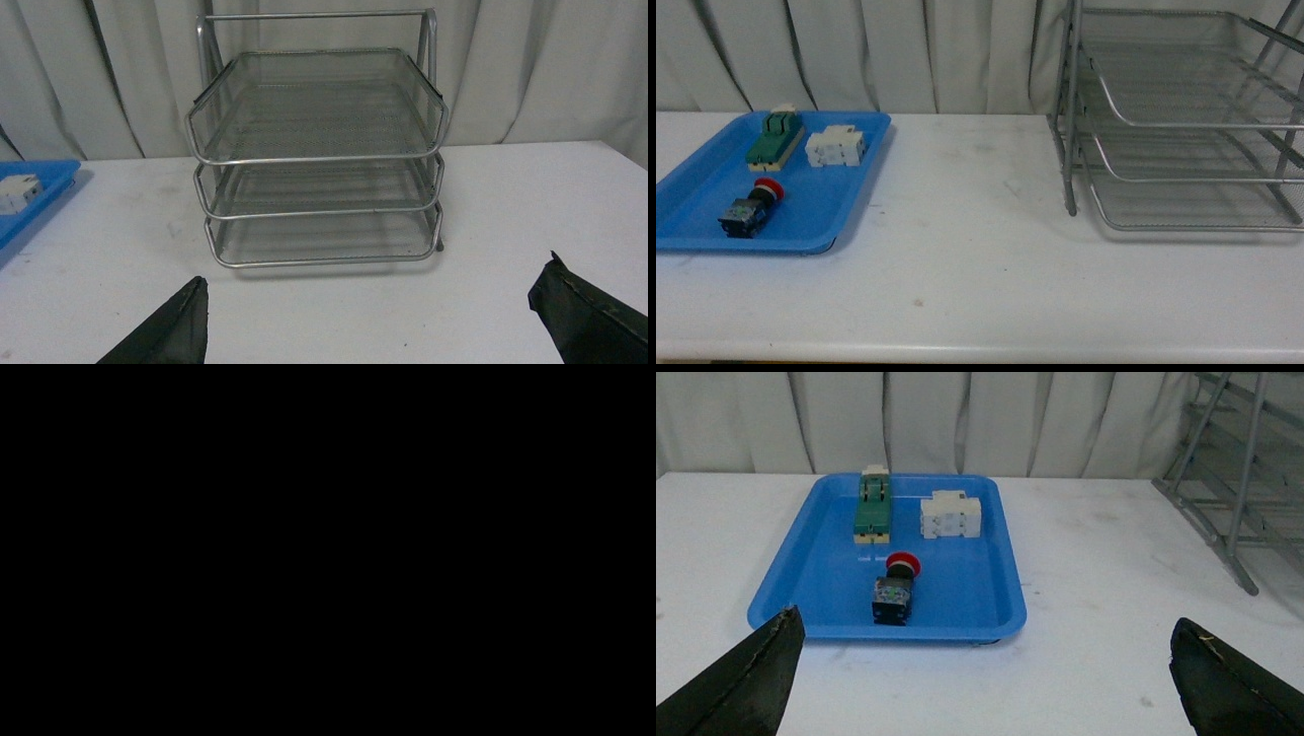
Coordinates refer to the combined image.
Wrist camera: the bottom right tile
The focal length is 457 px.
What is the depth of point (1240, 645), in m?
0.455
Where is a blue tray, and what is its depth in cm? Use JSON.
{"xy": [808, 569], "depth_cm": 53.6}
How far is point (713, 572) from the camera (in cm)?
52.5
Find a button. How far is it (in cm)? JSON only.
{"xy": [895, 590], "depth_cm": 46.0}
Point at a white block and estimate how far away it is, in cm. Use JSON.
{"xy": [950, 517], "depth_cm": 59.1}
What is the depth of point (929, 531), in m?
0.597
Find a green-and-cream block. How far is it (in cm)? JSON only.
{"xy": [873, 512], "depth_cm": 60.0}
